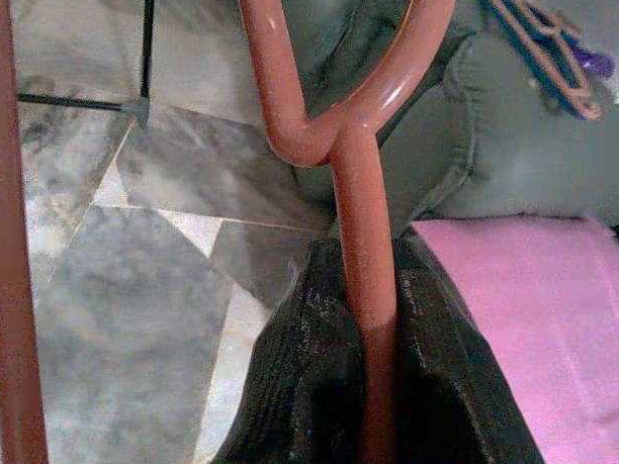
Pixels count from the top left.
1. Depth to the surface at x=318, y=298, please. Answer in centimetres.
7.2 centimetres
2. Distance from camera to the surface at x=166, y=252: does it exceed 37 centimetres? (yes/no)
Yes
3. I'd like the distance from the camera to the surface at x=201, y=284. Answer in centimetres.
82.1 centimetres
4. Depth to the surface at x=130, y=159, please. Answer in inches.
34.8 inches
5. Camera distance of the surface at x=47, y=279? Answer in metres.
0.706 metres
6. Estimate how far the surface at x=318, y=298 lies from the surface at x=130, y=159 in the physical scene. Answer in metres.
0.913 metres
